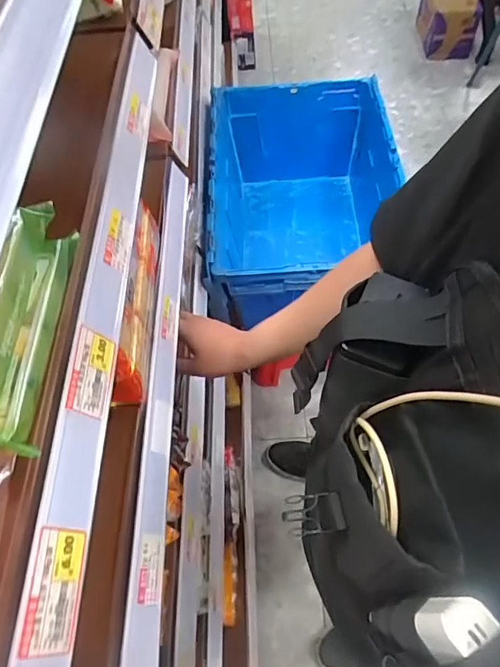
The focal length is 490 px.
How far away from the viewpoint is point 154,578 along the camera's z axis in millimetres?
497

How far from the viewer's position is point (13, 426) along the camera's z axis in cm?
30.8

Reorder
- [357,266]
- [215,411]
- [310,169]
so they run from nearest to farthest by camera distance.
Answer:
[357,266] → [215,411] → [310,169]

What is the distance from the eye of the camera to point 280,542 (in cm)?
144.0

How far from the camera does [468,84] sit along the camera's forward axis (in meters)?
2.430

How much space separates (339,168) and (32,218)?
1229 mm

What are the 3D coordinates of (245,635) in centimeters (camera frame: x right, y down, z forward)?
(-1.0, 71.7, 117.8)

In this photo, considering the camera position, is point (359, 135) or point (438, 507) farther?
point (359, 135)

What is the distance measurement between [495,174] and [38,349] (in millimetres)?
328

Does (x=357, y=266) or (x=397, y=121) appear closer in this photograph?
(x=357, y=266)

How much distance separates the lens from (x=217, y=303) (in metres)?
1.035

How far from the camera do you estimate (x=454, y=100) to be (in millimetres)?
2425

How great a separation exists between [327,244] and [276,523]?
2.732ft

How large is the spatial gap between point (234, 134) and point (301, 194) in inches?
10.30

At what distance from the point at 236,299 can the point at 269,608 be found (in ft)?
2.912

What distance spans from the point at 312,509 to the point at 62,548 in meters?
0.181

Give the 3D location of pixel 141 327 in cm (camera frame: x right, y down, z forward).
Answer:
(-12.7, -0.8, 58.0)

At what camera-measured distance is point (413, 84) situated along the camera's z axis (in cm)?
246.7

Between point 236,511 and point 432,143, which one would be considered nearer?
point 236,511

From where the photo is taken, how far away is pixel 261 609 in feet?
4.397

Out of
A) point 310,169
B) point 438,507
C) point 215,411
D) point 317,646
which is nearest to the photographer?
point 438,507

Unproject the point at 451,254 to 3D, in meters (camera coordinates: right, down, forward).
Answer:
(0.137, -0.054, 0.323)

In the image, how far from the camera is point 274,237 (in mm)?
1372
